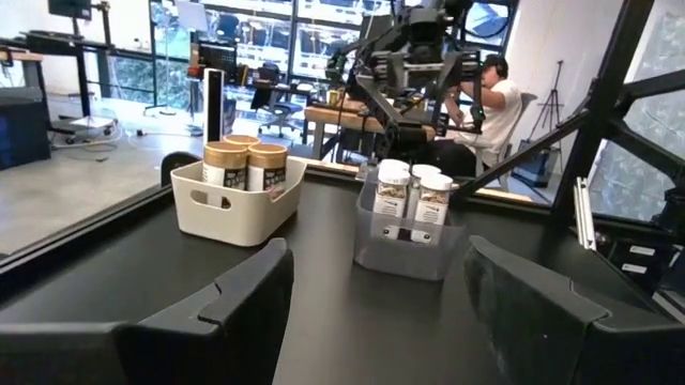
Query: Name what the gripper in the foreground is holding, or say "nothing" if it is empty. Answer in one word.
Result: Nothing
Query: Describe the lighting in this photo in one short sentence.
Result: The room is brightly lit, with strong light coming through the large windows in the background.
Query: Along the viewing direction, how far away is the translucent grey bin located at (412, 241)? Give it in m.
Result: 0.43 meters
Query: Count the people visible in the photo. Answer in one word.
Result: One
